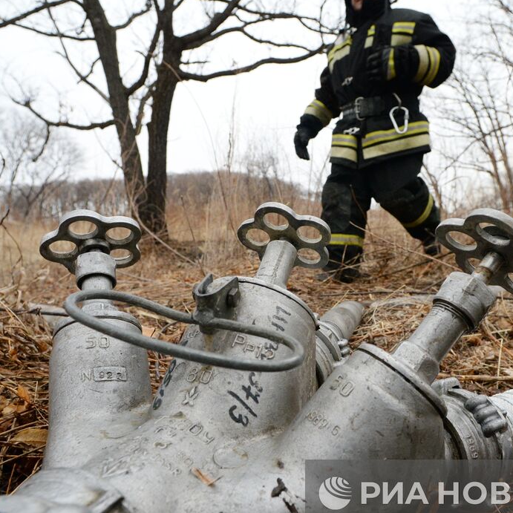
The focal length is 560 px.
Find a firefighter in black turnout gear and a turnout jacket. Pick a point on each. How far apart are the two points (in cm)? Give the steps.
Firefighter in black turnout gear: pixel (376, 115), depth ~ 306.9 cm
Turnout jacket: pixel (390, 91), depth ~ 310.6 cm
Offset in the image plane ~ 16.8 cm
Depth offset = 310.6 - 306.9 = 3.7 cm
Distance = sqrt(offset in the image plane**2 + depth offset**2) = sqrt(16.8**2 + 3.7**2) = 17.2 cm
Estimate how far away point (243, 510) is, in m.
1.099
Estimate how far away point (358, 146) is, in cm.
313.8
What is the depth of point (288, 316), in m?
1.311
